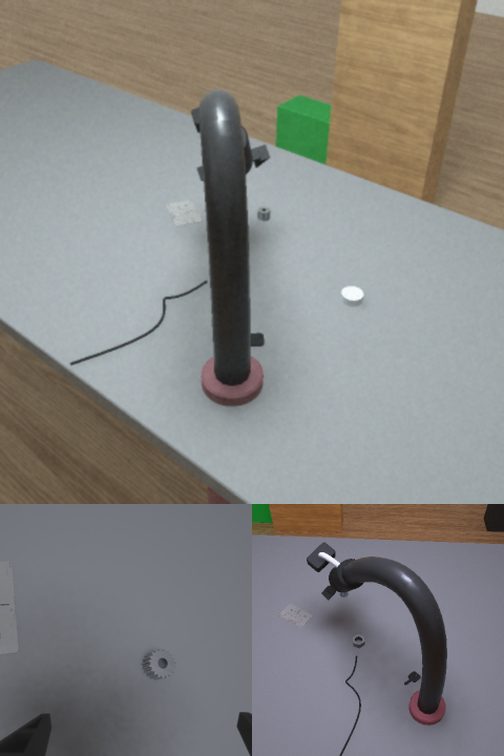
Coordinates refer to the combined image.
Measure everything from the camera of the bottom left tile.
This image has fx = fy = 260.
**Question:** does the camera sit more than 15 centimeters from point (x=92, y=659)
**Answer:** yes

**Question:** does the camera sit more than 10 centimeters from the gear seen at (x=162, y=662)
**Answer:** yes

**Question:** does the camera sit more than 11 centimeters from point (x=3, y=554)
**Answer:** yes

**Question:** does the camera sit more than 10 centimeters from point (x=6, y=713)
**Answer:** yes

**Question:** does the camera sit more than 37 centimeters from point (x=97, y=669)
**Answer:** no

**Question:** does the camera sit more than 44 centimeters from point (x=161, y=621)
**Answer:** no

